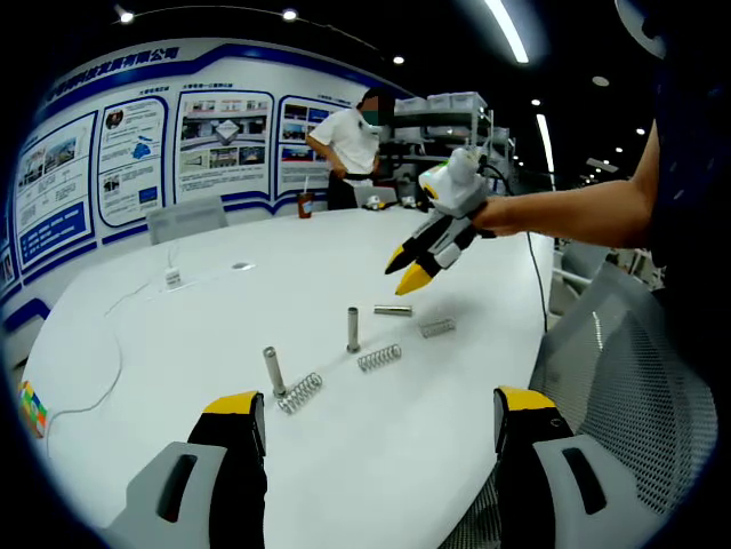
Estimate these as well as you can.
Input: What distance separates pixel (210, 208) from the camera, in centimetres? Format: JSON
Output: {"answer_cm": 95.9}
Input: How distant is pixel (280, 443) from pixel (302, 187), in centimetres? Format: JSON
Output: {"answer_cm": 259.3}
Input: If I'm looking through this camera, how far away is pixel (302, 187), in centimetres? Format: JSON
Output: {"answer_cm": 238.4}
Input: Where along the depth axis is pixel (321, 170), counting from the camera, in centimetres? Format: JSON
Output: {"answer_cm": 247.4}
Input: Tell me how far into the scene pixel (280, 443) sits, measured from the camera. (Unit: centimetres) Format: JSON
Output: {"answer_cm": 16.3}
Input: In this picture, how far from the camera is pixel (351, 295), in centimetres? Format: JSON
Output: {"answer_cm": 42.1}
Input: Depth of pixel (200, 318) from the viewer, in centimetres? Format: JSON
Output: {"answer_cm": 31.1}
